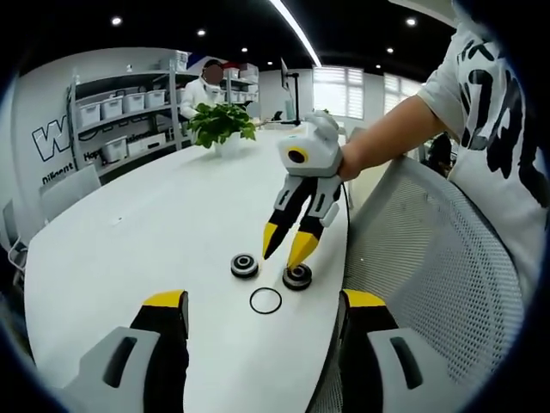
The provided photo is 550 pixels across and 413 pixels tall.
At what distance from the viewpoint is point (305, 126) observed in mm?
216

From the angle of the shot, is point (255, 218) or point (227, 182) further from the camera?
point (227, 182)

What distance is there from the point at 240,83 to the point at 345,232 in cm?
420.2

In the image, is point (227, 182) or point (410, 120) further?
point (227, 182)

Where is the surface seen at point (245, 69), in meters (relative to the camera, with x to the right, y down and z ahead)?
(-0.624, -3.325, 3.326)

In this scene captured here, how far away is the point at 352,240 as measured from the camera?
36.0 centimetres

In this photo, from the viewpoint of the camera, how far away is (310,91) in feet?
14.493

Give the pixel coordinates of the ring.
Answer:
(265, 299)

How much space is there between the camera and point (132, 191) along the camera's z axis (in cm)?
58.8

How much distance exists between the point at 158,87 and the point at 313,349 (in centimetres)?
329.5

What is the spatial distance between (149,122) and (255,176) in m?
2.712

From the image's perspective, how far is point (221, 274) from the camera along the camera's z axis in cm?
26.9

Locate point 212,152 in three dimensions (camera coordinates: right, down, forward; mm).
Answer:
(-356, -346, 1021)

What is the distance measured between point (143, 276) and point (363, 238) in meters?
0.422

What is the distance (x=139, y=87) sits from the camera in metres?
1.674

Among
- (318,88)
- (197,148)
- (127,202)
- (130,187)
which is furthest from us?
(318,88)

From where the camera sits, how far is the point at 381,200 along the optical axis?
30.7 cm

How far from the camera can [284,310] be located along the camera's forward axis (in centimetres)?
21.7

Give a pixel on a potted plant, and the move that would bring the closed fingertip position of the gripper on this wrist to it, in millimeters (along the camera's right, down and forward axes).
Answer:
(219, 123), offset (-256, -477, 670)

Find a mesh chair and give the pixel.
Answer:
[430,259]
